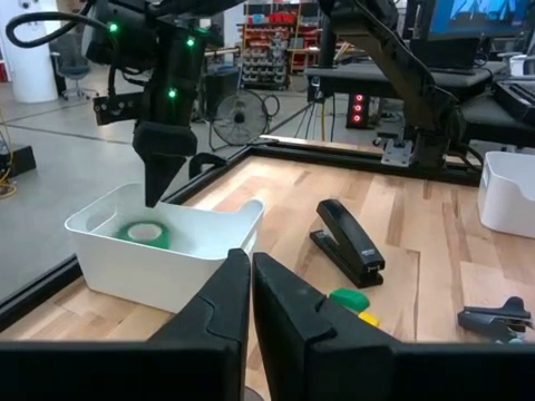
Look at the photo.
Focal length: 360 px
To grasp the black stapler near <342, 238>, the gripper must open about 5 centimeters.
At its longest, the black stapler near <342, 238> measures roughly 12 centimeters.
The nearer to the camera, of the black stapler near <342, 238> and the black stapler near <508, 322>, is the black stapler near <508, 322>.
